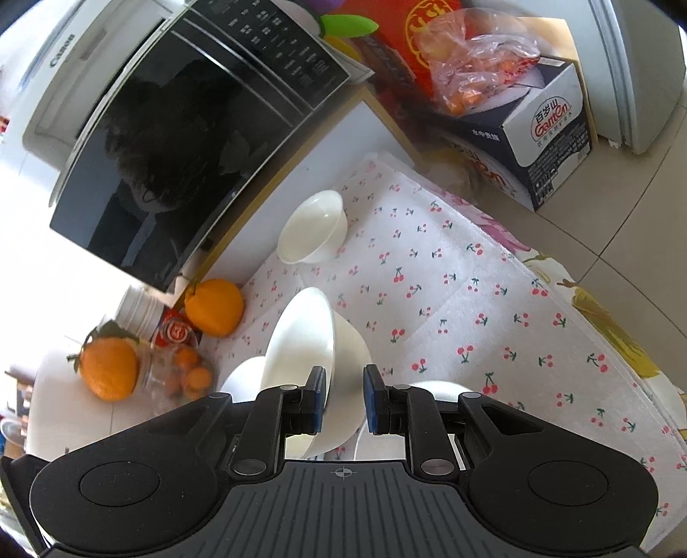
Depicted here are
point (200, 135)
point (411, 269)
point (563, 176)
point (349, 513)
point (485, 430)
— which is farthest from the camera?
point (563, 176)

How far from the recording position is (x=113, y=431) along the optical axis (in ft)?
1.22

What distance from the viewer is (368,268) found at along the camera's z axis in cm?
37.0

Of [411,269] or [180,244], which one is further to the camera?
[180,244]

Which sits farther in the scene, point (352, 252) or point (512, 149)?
point (512, 149)

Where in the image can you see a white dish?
(437, 391)

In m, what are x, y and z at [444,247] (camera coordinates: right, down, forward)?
(0.099, -0.049, 0.308)

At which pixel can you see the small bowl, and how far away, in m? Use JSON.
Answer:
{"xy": [315, 227], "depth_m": 0.449}

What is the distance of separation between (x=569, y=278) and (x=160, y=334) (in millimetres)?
575

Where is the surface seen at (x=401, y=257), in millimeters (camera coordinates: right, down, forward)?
(61, -42, 344)

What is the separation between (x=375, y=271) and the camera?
14.21 inches

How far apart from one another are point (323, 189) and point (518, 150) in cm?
35.0

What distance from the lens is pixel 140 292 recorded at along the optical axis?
1.540 feet

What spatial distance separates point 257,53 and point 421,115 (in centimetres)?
44.8

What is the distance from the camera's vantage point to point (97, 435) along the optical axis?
35.2 centimetres

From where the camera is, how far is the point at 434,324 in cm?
28.1

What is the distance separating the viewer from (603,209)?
0.47m

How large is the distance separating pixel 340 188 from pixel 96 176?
0.37m

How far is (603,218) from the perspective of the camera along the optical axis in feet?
1.52
